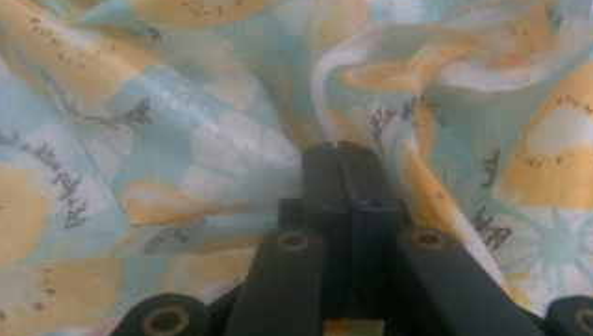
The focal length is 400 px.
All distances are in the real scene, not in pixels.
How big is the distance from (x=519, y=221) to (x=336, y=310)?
0.065 meters

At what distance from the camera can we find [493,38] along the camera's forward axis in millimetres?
143

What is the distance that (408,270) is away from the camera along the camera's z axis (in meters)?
0.068

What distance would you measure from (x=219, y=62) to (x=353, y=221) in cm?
9.9

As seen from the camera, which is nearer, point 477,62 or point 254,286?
point 254,286

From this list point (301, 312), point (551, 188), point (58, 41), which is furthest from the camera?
point (58, 41)

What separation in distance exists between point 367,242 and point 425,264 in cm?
1.6

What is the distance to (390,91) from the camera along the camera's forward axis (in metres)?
0.123

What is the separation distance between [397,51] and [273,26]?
0.162 ft

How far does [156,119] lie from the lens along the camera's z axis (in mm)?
138

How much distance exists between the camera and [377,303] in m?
0.083

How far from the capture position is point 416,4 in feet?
0.490

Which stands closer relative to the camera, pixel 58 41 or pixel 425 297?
pixel 425 297

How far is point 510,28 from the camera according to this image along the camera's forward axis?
0.467 ft

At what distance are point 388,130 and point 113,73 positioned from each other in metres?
0.091

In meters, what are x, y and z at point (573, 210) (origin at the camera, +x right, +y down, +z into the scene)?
(0.075, 0.012, 0.108)

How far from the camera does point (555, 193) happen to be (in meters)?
0.111

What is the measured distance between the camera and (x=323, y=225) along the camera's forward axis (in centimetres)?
8.3

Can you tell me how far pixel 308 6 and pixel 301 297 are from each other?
11.9 cm

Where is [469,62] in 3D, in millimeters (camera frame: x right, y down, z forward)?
(61, -37, 139)

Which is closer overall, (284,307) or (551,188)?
(284,307)

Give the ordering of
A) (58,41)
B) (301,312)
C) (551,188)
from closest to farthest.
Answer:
(301,312), (551,188), (58,41)

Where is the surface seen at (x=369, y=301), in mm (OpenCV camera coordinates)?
(15, 27, 83)
